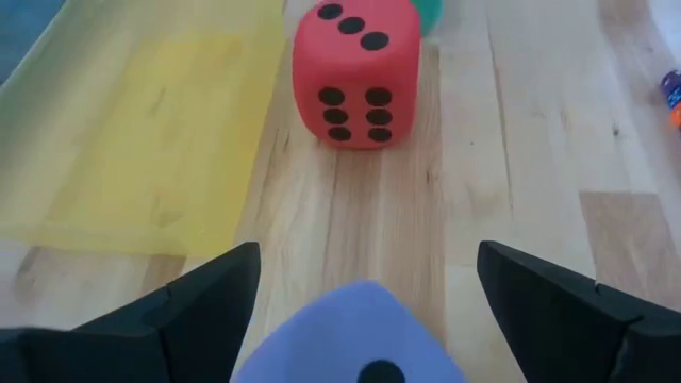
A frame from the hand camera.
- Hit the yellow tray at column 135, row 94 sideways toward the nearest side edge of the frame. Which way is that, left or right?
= left
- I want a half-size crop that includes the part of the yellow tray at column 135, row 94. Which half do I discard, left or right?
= right
